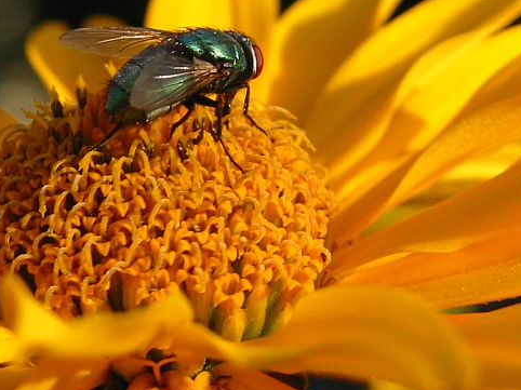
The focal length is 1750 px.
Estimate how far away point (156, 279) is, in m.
0.090
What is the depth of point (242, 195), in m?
0.094
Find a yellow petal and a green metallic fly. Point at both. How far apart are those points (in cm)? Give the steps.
Yellow petal: at (352, 340), depth ≈ 7.6 cm
Green metallic fly: at (172, 71), depth ≈ 9.2 cm
Offset in the image plane ≈ 1.5 cm
Depth offset = 9.2 − 7.6 = 1.6 cm
Distance = √(offset in the image plane² + depth offset²) = √(1.5² + 1.6²) = 2.2 cm
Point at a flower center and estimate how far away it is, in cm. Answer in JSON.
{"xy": [147, 216], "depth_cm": 9.2}
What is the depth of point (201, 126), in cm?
9.7
